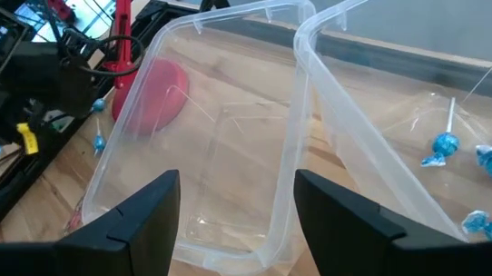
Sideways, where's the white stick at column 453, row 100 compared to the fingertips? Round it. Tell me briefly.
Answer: Estimate: 25 cm to the right.
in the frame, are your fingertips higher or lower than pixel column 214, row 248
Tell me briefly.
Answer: The fingertips are higher in the frame.
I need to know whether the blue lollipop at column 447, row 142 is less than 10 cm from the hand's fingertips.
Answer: No.
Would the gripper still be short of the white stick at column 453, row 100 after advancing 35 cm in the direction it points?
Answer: No.
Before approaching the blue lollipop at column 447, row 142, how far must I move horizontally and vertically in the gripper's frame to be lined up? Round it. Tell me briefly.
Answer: Shift 22 cm to the right and 6 cm down.
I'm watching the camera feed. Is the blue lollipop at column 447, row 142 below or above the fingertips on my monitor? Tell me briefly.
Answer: In the 2D image, the blue lollipop at column 447, row 142 is above the fingertips.
